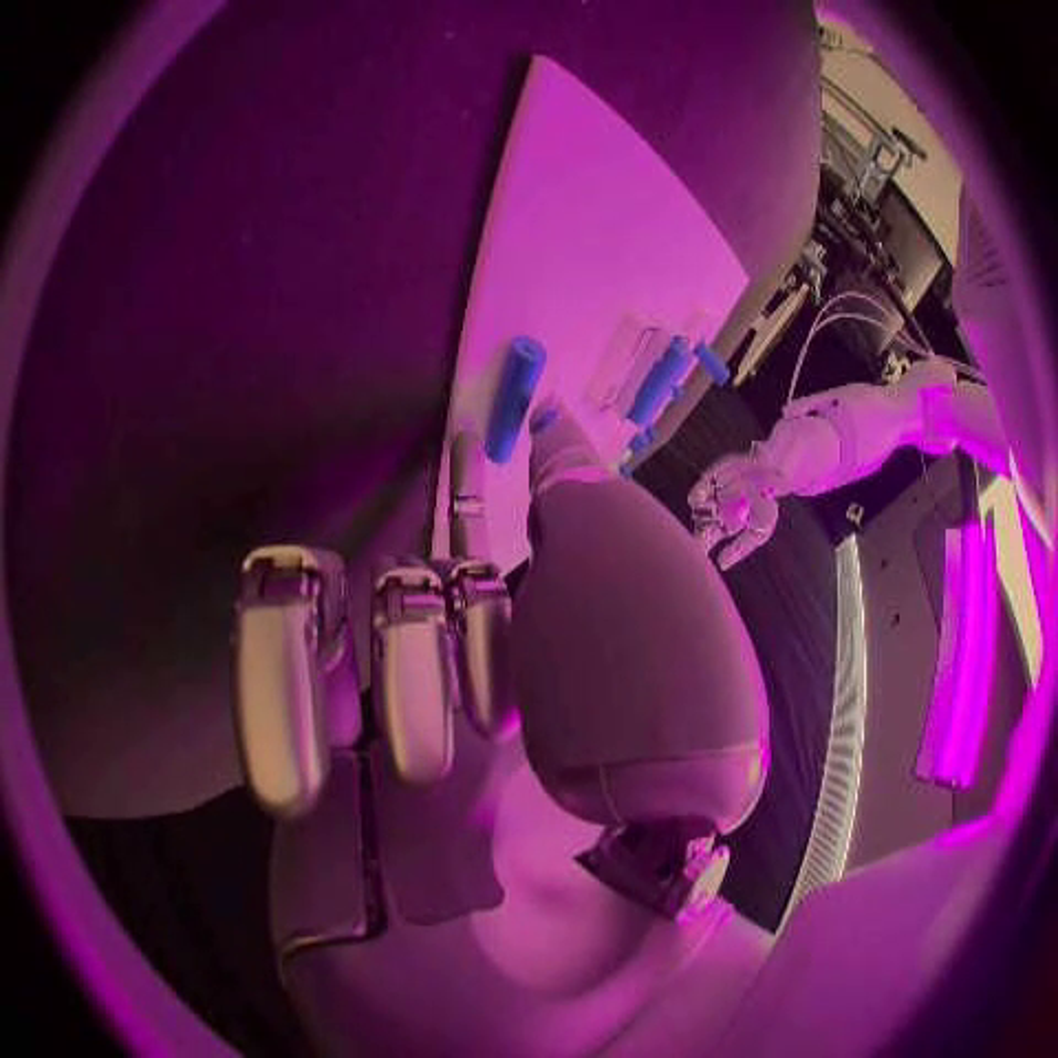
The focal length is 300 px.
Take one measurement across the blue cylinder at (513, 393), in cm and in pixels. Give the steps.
Real size ≈ 5.1 cm
Edges: (492, 458), (532, 339)
Size in pixels = √((532 - 492)² + (458 - 339)²) = 126 px
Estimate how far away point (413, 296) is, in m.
0.075
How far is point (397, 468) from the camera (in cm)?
12.3
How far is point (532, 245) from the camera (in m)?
0.085
